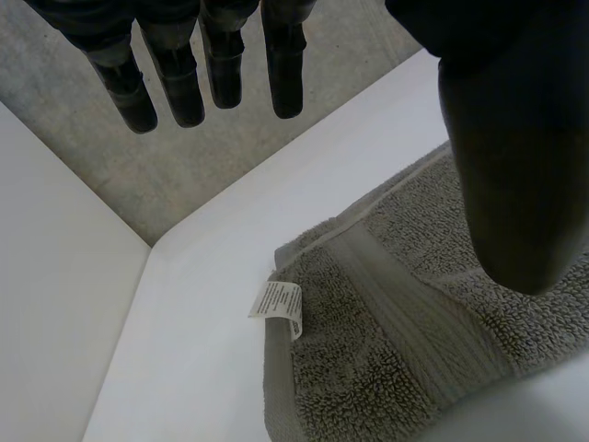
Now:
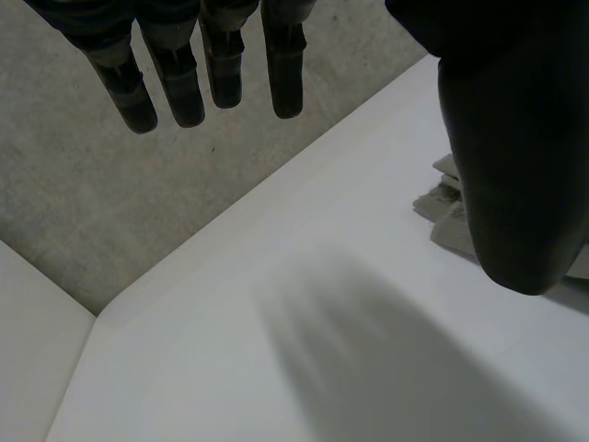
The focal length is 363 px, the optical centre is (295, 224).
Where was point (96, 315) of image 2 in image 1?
[151, 246]
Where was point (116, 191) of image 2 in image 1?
[174, 123]
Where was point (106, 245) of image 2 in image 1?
[162, 178]
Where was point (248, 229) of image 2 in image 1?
[307, 166]
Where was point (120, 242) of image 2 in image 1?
[175, 176]
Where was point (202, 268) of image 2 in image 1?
[260, 201]
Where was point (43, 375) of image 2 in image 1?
[110, 291]
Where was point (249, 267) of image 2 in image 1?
[313, 198]
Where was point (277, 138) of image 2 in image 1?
[337, 77]
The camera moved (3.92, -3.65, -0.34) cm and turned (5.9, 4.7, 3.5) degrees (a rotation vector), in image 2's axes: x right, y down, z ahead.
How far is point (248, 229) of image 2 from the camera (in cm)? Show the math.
Match in image 1: (307, 166)
Lens distortion: small
With the camera's turn undone = (307, 166) rotated by (-5.9, -4.7, -3.5) degrees = (275, 204)
Shift in x = 275 - 248 = 27 px
Pixels from centre = 275 - 295 = -20 px
Depth = (focal length * move right - pixels from centre * move ahead) / shift = (363 * 3.92 - (-20) * (-0.34)) / 27 = (1422.96 - 6.8) / 27 = 1416.16 / 27 = 52.5 cm
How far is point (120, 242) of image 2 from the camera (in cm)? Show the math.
Match in image 1: (175, 176)
Lens distortion: small
With the camera's turn undone = (175, 176) rotated by (-5.9, -4.7, -3.5) degrees = (140, 221)
Shift in y = 221 - 242 = -21 px
Pixels from centre = 221 - 224 = -3 px
Depth = (focal length * move down - pixels from centre * move ahead) / shift = (363 * (-3.65) - (-3) * (-0.34)) / (-21) = (-1324.95 - 1.02) / (-21) = -1325.97 / (-21) = 63.1 cm
